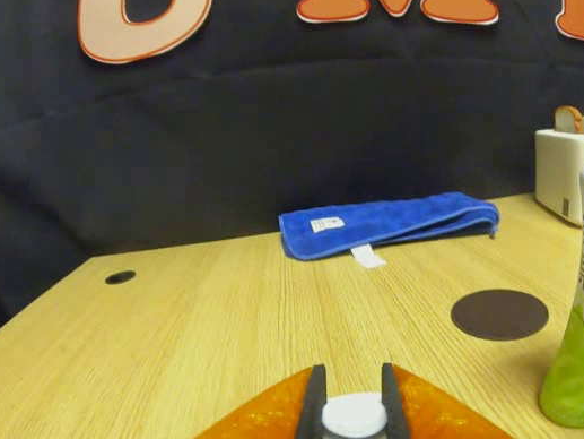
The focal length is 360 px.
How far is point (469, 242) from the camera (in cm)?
53.4
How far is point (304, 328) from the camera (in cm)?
35.9
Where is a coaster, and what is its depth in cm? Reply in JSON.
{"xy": [496, 312], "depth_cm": 33.2}
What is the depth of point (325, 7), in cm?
52.9
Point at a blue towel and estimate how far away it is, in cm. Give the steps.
Location: (380, 222)
Endpoints: (282, 238), (495, 207)
Apparent size = sqrt((495 - 282)**2 + (238 - 207)**2) = 215 px
Real size ~ 36.4 cm
Distance = focal length * real size / apparent size = 360 * 36.4 / 215 = 60.9 cm
